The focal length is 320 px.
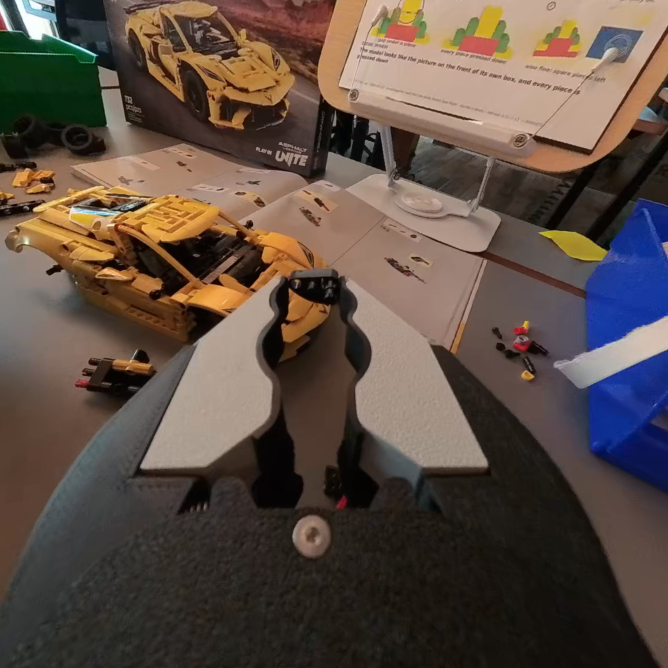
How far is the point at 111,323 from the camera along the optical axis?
0.246 metres

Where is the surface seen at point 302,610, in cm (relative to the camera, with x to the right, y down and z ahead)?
(-0.4, 3.6, 4.5)

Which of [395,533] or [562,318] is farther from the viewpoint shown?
[562,318]

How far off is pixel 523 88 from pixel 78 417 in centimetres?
46.4

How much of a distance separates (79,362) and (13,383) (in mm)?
36

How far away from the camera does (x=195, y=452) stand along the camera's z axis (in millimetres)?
66

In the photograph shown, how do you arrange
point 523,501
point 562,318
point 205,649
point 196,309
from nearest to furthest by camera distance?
point 205,649 < point 523,501 < point 196,309 < point 562,318

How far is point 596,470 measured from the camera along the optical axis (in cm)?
23.4

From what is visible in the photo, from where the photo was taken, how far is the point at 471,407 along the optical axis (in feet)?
0.257

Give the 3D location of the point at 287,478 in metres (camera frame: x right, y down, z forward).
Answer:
(-0.028, 0.083, 0.192)

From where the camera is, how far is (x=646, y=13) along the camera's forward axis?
0.267 m

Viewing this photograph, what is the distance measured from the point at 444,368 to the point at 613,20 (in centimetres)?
39.8

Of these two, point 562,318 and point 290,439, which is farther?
point 562,318

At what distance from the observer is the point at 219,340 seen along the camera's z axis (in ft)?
0.312

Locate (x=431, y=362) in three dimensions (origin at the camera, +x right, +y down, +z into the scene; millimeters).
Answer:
(26, 7, 90)

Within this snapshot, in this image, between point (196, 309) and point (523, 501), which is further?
point (196, 309)

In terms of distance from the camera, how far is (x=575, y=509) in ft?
0.200

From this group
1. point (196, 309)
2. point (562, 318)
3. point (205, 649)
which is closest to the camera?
point (205, 649)

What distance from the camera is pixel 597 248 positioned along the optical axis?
0.490 metres

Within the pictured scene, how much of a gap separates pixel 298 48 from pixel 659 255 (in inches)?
18.20

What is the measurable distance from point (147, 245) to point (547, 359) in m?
0.347

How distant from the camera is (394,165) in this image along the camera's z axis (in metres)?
0.504

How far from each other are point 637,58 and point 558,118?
6.4 centimetres
